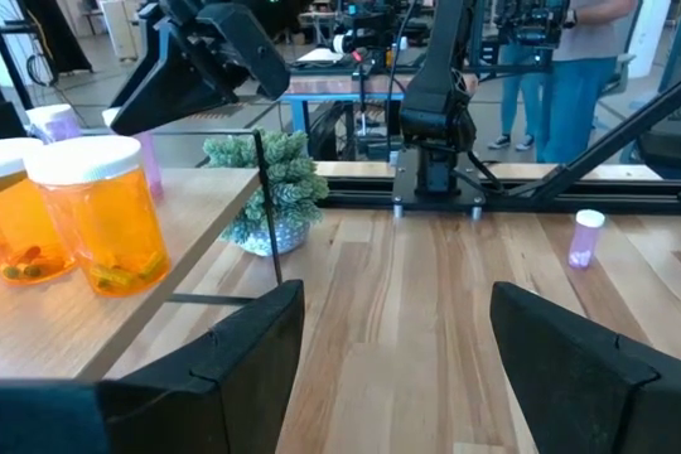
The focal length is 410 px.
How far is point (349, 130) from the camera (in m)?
2.514
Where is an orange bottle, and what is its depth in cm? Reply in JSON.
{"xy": [86, 172], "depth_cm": 17.1}
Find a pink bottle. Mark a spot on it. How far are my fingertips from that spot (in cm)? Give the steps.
Where the fingertips would meet: pixel (406, 302), depth ≈ 11.0 cm
Pink bottle: pixel (588, 216), depth ≈ 43.0 cm
Ahead = object depth − fingertip depth = 43.0 − 11.0 = 32.0 cm
Right of the fingertips ≈ 22.2 cm
Down from the fingertips ≈ -3.4 cm
Distance = √(ahead² + right² + down²) = √(32.0² + 22.2² + (-3.4)²) = 39.1 cm
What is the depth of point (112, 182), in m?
0.179
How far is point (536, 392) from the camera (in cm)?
8.4
